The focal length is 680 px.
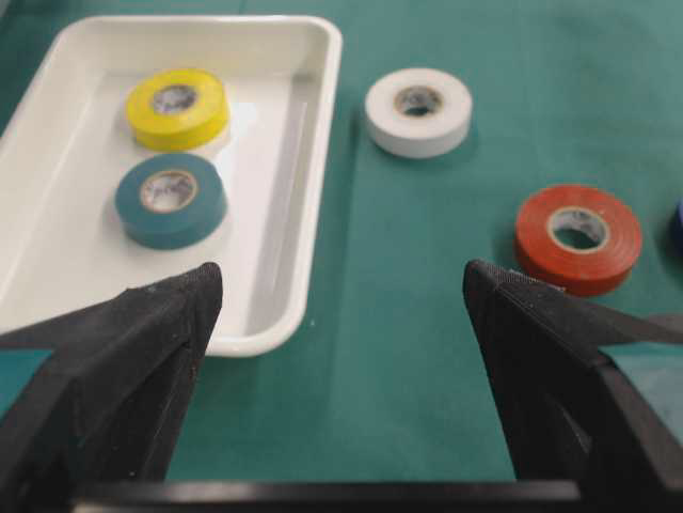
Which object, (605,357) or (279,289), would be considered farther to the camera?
(279,289)

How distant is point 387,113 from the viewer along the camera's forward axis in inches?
19.22

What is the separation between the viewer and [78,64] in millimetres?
540

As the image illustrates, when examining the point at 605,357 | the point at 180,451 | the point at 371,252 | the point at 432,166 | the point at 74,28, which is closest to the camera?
the point at 605,357

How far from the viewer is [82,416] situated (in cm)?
9.3

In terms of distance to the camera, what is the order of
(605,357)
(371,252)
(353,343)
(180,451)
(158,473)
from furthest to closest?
(371,252) > (353,343) > (180,451) > (158,473) > (605,357)

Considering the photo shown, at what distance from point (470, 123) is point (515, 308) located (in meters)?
0.396

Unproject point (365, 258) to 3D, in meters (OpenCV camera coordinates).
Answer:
(0.021, 0.004, 0.436)

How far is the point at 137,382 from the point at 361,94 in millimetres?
445

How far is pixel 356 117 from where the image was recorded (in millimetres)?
515

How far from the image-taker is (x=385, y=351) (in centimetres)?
39.6

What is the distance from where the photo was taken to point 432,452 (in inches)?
14.11

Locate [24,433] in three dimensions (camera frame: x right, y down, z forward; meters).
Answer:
(-0.041, 0.024, 0.089)

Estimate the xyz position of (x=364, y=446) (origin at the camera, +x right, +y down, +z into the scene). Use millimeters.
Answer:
(17, 104, 363)

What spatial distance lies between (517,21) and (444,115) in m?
0.155

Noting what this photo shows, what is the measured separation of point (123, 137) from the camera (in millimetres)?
516

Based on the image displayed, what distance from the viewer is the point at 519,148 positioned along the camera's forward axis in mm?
486

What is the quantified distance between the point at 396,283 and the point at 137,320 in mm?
315

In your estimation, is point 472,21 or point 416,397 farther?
point 472,21

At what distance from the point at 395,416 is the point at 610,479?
0.283m

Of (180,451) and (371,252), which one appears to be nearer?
(180,451)

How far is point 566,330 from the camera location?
0.111 metres

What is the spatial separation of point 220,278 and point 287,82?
40.0cm
